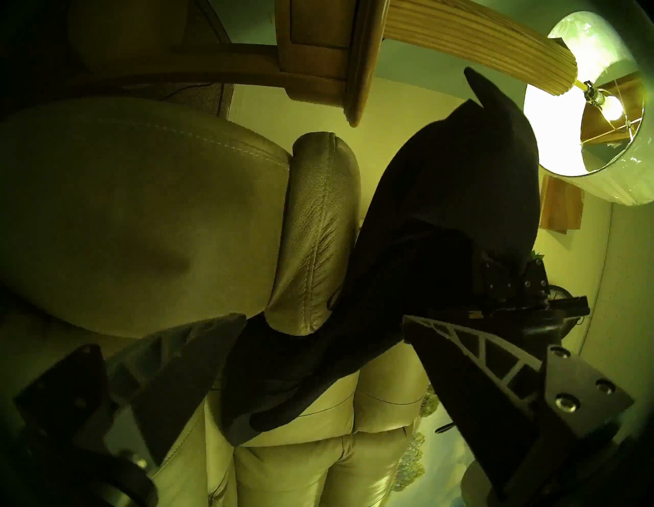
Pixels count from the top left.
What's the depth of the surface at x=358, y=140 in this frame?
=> Around 1.219 m
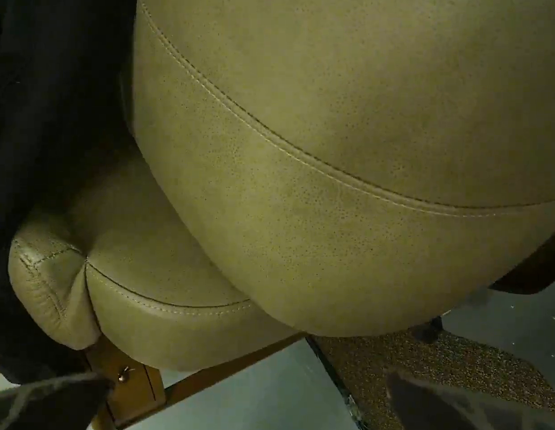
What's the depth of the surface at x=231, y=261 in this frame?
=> Around 0.313 m
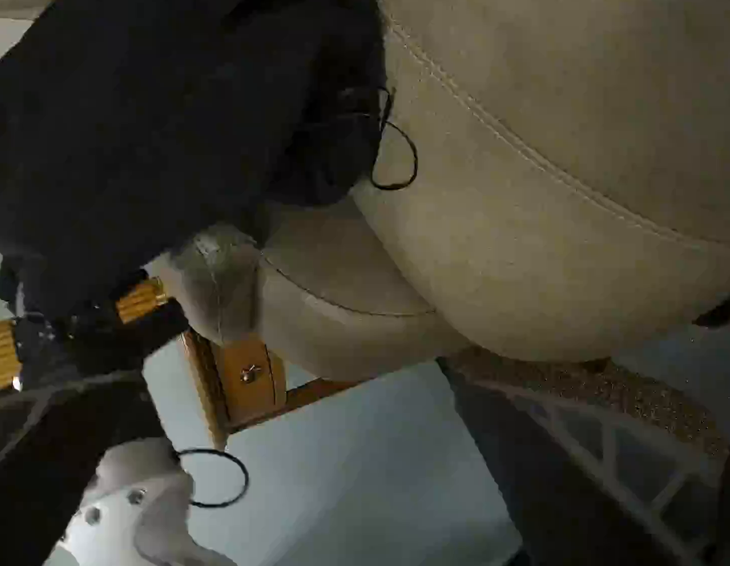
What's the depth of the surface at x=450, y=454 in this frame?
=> Around 1.233 m
